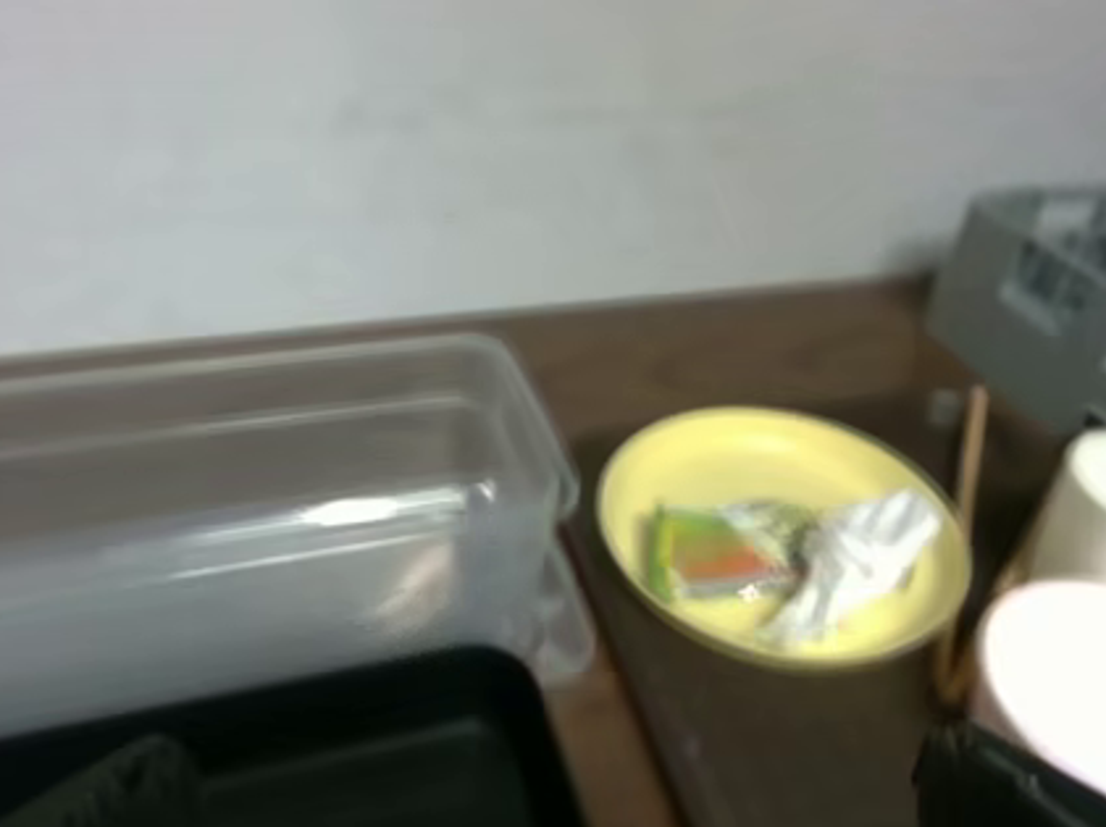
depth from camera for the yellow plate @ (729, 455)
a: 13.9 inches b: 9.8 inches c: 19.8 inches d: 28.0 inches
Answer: c
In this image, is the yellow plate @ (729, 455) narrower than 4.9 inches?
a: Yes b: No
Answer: b
